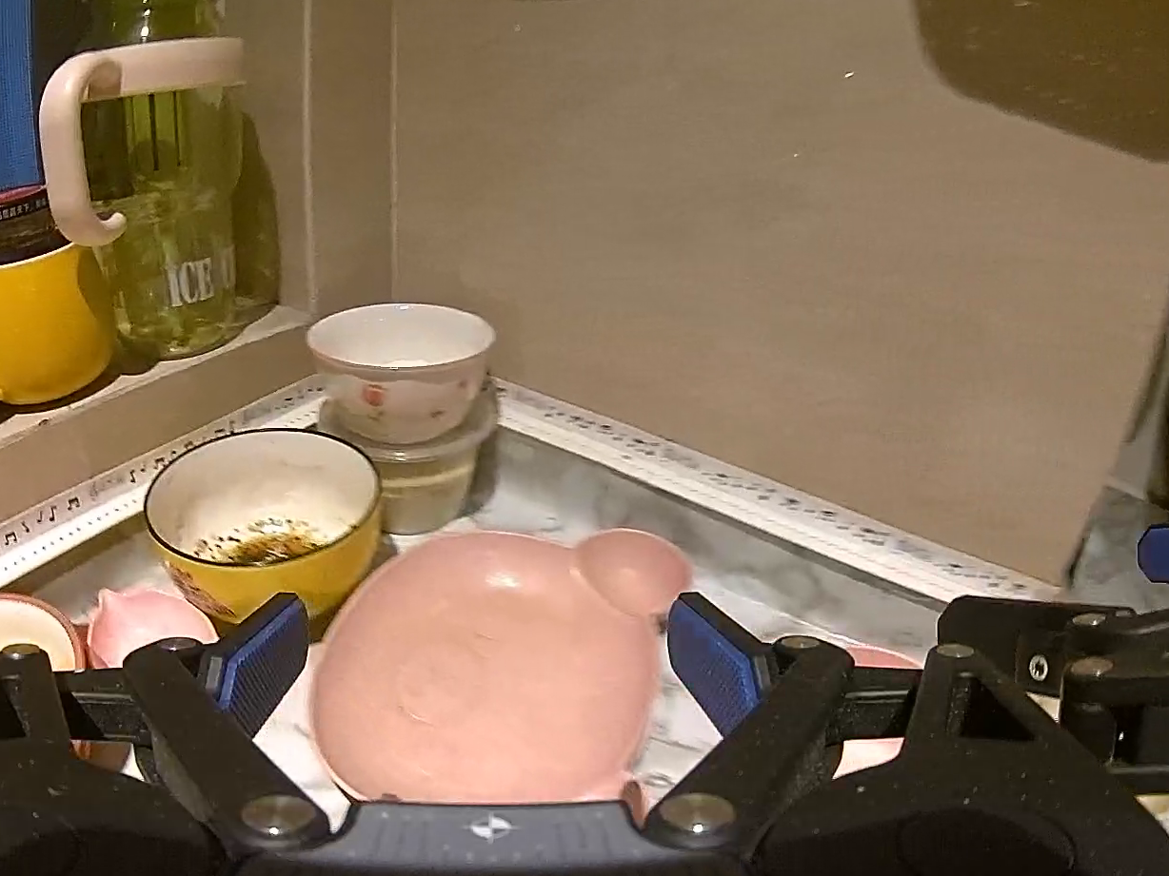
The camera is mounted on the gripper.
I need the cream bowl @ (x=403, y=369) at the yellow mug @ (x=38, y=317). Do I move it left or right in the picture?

Left

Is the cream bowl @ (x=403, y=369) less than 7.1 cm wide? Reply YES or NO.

NO

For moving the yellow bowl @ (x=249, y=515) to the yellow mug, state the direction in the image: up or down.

Up

